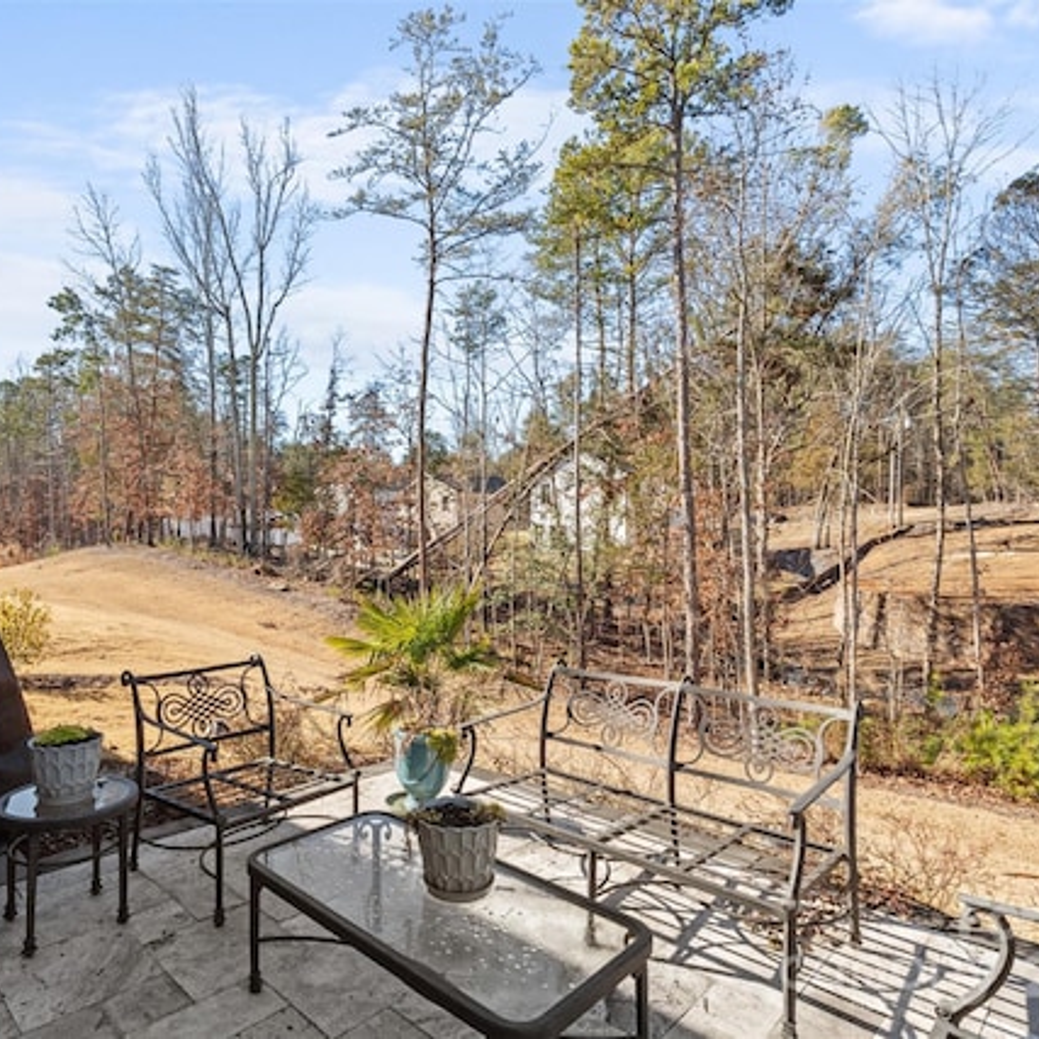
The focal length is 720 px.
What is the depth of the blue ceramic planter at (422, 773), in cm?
293.8
